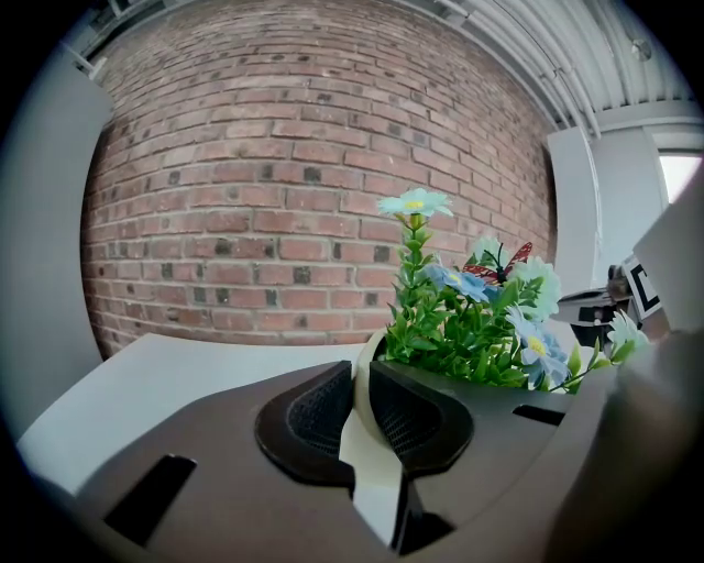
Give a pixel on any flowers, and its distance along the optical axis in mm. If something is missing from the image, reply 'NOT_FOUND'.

(473, 319), 112mm

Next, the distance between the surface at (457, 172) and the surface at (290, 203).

494mm

